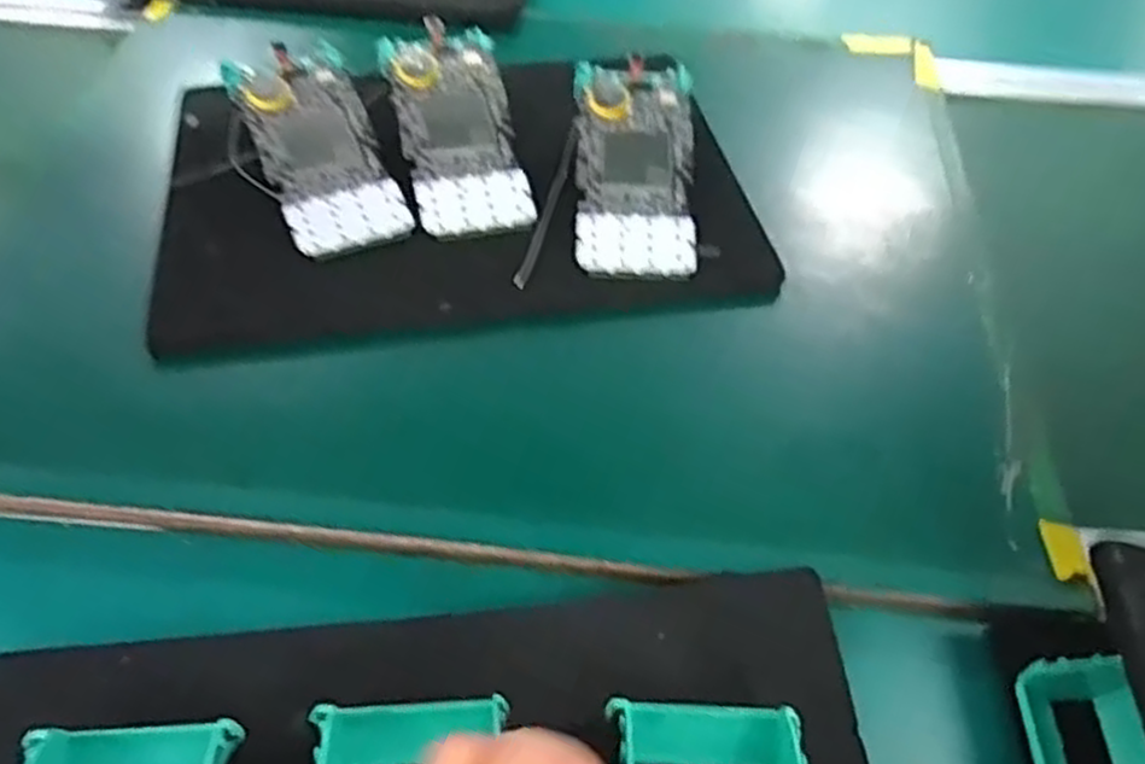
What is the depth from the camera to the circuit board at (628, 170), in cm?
51.1
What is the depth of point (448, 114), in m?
0.52
